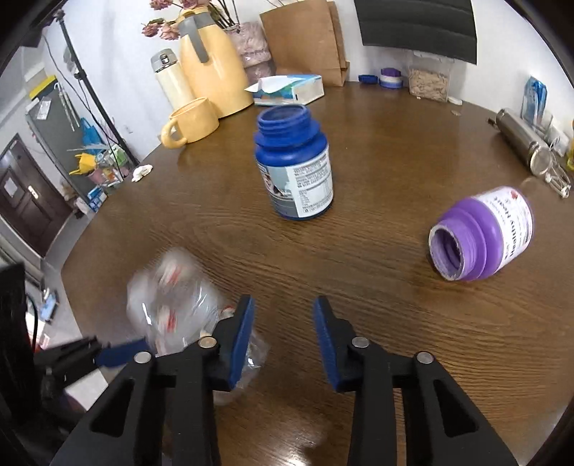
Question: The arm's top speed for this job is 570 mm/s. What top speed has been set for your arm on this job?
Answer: The arm's top speed is set to 570 mm/s.

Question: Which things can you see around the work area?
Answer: I can see a table, bottles, a mug, a pitcher, a brown paper bag, flowers, a small box, part of a dark screen and my gripper fingers.

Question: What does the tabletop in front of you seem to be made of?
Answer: The tabletop seems to be made of dark brown wood.

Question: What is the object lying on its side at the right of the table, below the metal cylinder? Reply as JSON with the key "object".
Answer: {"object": "purple bottle with a white label"}

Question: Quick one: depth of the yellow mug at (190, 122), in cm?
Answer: 37.4 centimetres

